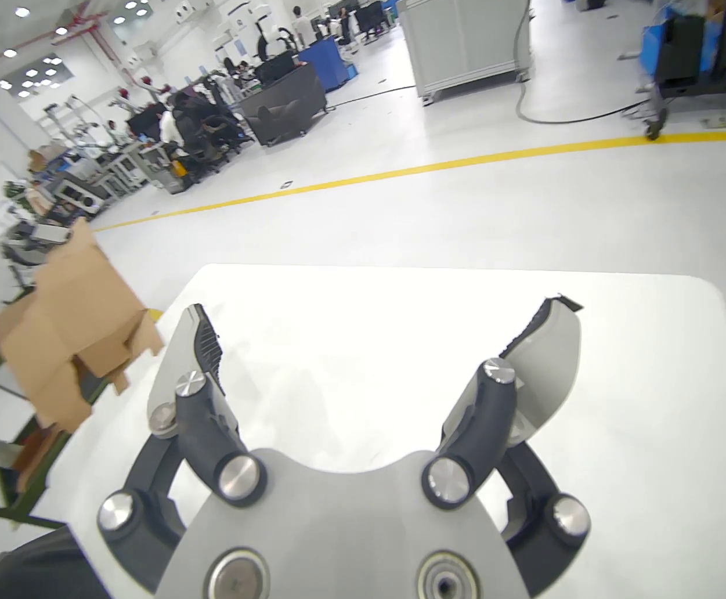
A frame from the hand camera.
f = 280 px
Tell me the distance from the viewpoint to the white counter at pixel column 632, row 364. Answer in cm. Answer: Depth: 28.2 cm.
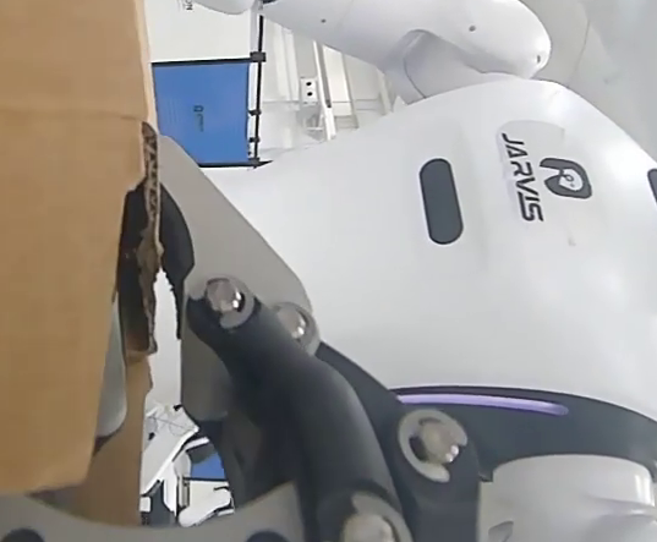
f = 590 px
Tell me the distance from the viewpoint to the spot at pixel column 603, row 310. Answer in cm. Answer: Depth: 42.4 cm.
